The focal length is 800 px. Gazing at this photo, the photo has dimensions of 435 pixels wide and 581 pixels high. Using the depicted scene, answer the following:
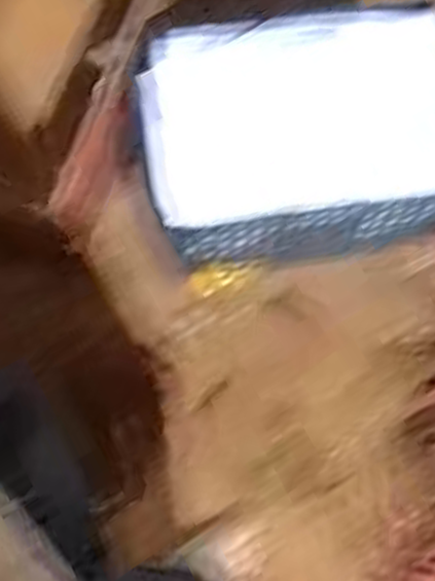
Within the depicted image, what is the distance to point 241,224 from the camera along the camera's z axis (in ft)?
3.73

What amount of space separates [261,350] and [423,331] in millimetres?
266

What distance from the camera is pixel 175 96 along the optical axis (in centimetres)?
111.8

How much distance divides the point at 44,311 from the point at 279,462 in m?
0.44

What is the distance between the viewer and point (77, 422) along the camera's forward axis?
134.6cm

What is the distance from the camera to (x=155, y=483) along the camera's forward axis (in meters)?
1.31

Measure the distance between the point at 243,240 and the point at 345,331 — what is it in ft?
0.82

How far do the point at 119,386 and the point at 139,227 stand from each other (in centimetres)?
25.0

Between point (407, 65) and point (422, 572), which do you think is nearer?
point (407, 65)

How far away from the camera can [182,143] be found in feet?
3.66

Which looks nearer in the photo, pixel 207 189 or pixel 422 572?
pixel 207 189

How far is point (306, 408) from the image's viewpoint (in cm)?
133.2

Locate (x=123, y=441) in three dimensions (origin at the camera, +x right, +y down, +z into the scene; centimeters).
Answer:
(-14.0, 22.5, 133.8)

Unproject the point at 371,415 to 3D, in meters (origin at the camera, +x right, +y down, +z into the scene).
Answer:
(0.245, 0.193, 1.313)

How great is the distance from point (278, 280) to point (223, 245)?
0.16m

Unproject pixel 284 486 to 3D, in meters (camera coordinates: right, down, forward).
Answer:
(0.106, 0.293, 1.310)

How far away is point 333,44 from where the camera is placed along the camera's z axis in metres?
1.12

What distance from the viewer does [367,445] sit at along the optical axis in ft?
4.29

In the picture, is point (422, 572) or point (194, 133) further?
point (422, 572)

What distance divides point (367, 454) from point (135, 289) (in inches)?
17.68

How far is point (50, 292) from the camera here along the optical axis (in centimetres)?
134.8
